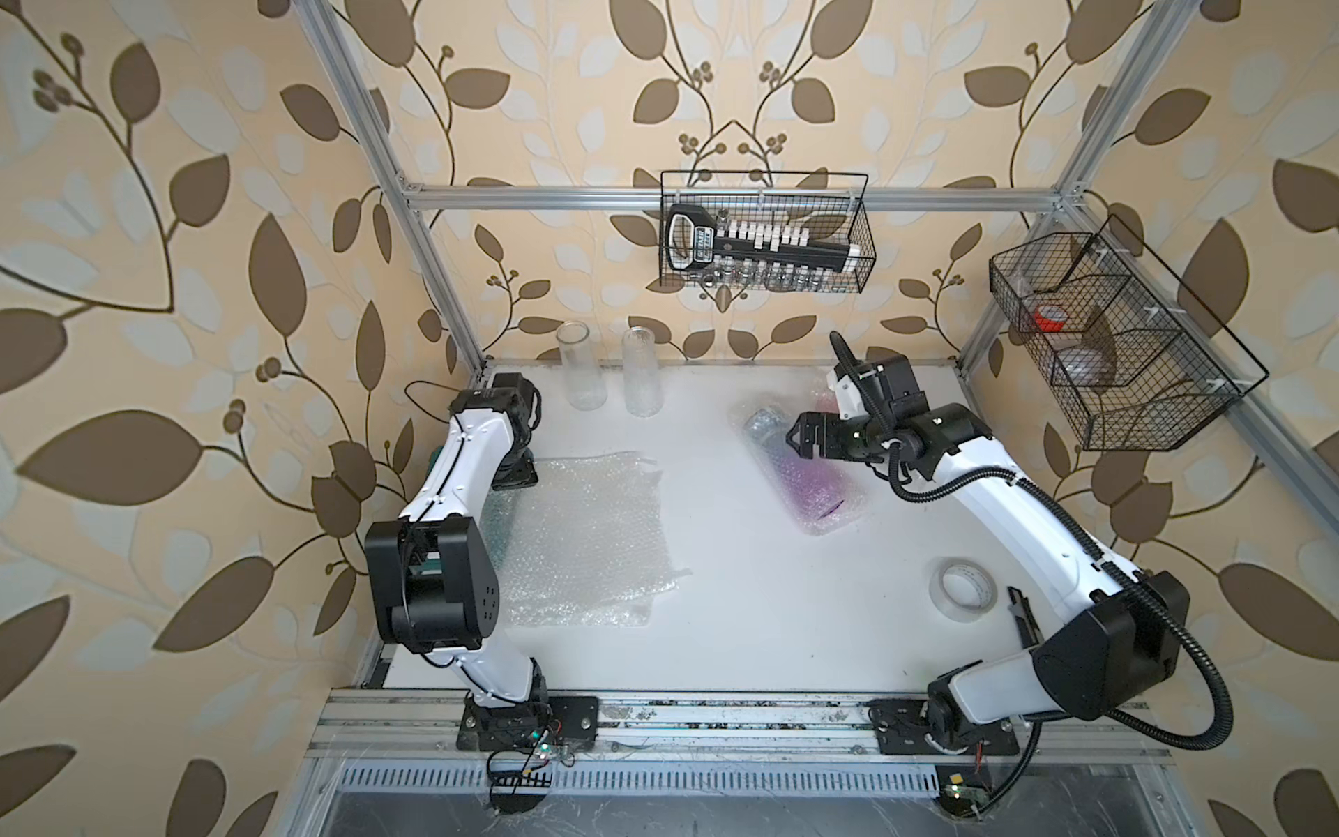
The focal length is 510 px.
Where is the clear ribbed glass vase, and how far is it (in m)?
(644, 395), 1.149 m
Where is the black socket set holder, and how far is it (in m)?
(694, 236), 0.854 m
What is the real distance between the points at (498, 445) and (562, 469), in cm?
40.7
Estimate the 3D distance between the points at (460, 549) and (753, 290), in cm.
86.8
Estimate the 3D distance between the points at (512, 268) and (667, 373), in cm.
40.8
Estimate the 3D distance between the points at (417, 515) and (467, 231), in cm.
73.4
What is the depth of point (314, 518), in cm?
75.3
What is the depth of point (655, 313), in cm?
115.6
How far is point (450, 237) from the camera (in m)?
1.020
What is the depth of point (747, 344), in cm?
122.7
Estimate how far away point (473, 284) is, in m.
1.113
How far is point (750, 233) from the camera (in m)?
0.838
